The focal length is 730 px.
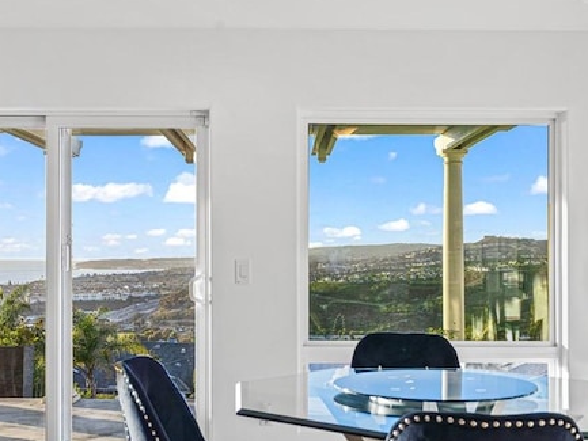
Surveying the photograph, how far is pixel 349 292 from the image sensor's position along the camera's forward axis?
3.94 metres

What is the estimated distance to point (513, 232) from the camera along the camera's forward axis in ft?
12.9

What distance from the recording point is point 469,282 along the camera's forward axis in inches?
155

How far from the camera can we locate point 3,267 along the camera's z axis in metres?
3.98

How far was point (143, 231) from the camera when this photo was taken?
3.94 meters

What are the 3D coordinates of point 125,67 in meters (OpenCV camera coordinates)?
(-0.86, -0.79, 3.78)

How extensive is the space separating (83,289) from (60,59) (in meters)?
1.21

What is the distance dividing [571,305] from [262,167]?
5.68 feet

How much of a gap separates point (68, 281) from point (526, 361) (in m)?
2.47

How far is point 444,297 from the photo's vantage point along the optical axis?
393cm

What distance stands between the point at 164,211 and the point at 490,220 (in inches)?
68.9

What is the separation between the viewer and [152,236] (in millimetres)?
3945

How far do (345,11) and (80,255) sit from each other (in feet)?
6.17

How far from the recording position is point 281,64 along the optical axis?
378cm

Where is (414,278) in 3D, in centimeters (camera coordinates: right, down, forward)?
(65, 31, 394)

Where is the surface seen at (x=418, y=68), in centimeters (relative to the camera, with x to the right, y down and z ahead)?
(64, -78, 377)

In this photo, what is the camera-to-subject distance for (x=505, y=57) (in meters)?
3.77

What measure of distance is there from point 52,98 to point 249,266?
4.35 feet
